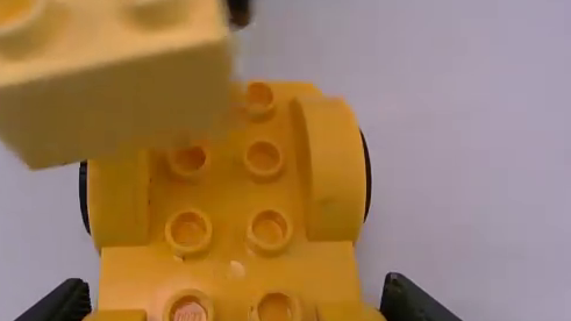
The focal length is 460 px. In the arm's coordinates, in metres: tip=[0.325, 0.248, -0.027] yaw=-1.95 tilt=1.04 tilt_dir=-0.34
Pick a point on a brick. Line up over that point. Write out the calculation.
Brick: at (91, 26)
Going straight down, the gripper lands at: (233, 302)
Error right in the picture ≈ -0.012 m
Error up in the picture ≈ 0.018 m
Picture right, in the arm's axes = (cos(yaw), sin(yaw)) = (cos(-1.95), sin(-1.95)) = (-0.370, -0.929)
Picture up, in the arm's axes = (-sin(yaw), cos(yaw)) = (0.929, -0.370)
Move = error right × picture right + error up × picture up = -0.012 × (-0.370, -0.929) + 0.018 × (0.929, -0.370) = (0.021, 0.004) m
New position = tip + move = (0.325, 0.248) + (0.021, 0.004) = (0.346, 0.252) m
Length of the move = √(0.021² + 0.004²) = 0.021 m
Lined up already (within 0.02 m)? 0.021 ≥ 0.02, so no
